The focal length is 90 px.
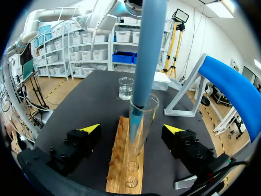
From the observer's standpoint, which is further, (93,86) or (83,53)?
(83,53)

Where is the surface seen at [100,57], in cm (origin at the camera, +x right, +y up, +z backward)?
(-68.1, 81.5, -166.2)

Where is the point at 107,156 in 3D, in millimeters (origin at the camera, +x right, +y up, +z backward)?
(-67, -163, -179)

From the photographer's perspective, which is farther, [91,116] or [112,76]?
[112,76]

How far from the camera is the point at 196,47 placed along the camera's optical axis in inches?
65.28

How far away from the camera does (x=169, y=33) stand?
1368mm

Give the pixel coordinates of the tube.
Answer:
(139, 143)

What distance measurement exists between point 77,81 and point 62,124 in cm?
214.1

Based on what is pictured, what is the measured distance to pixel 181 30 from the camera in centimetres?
120.0

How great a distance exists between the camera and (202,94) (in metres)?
0.255

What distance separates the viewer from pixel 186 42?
65.18 inches

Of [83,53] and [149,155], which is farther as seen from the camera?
[83,53]

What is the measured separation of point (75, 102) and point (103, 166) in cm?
29.1

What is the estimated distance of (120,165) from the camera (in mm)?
157

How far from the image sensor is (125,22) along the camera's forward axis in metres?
1.199

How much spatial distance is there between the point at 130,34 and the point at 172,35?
79.8cm

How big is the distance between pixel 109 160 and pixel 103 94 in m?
0.293

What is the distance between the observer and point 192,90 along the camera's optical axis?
223.5 cm
